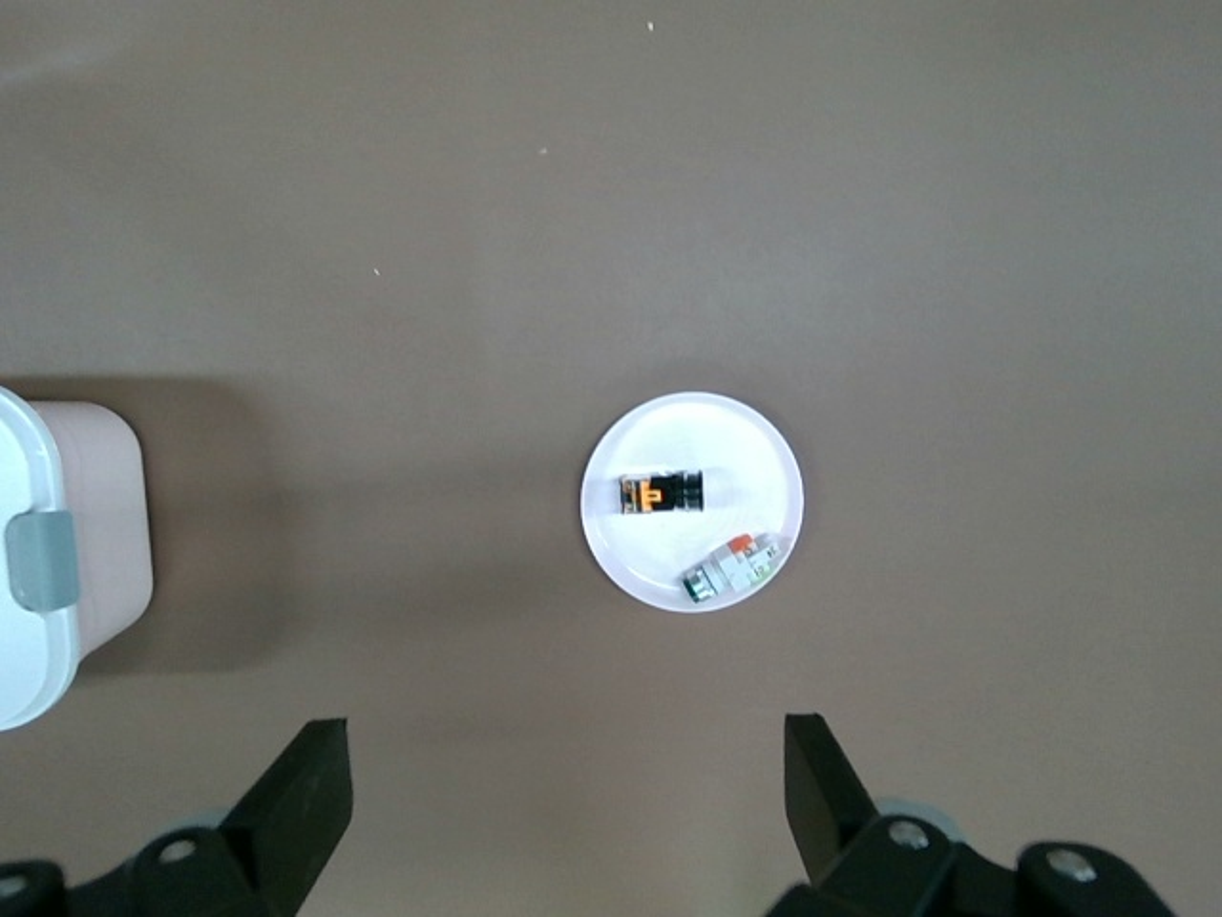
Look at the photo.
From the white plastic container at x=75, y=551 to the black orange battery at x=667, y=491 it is 0.419 m.
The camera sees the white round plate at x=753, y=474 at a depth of 0.619 m.
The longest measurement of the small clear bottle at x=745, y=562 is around 0.086 m.
